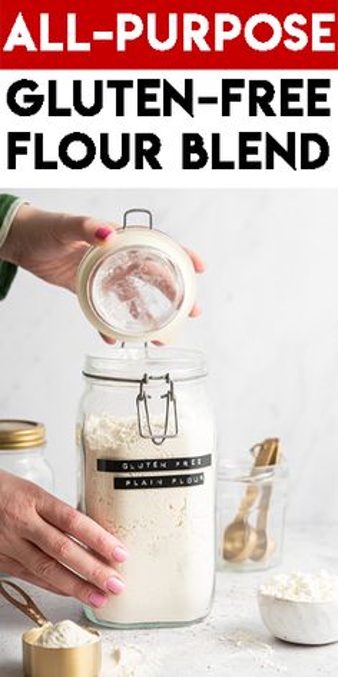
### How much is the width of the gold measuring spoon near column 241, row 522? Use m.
0.03m

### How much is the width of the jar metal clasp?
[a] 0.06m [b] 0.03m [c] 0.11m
[b]

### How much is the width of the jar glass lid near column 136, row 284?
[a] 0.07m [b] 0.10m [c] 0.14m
[b]

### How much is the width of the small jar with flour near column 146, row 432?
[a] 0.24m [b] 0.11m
[b]

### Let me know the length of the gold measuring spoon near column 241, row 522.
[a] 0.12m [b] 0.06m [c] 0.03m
[a]

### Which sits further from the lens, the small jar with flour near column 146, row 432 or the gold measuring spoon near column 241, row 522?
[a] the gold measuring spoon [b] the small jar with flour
[a]

